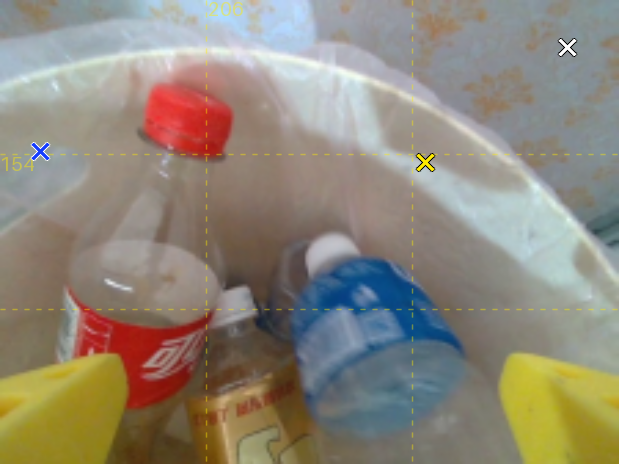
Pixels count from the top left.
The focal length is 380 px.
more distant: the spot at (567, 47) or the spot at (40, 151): The spot at (567, 47)
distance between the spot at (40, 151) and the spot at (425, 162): 14 cm
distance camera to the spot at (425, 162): 15 cm
